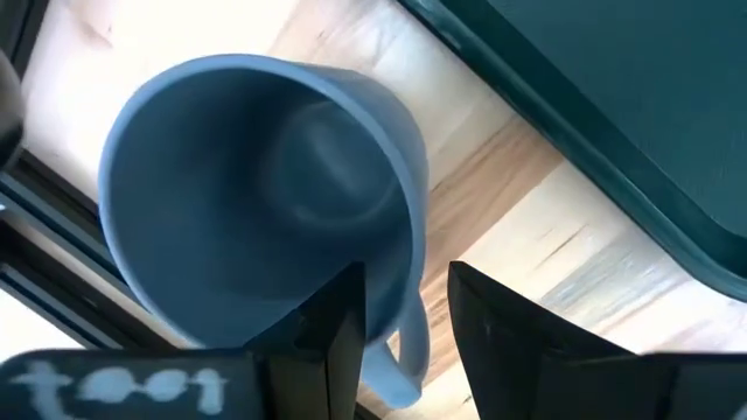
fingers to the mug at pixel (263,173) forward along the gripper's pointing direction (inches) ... 2.9
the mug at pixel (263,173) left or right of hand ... left
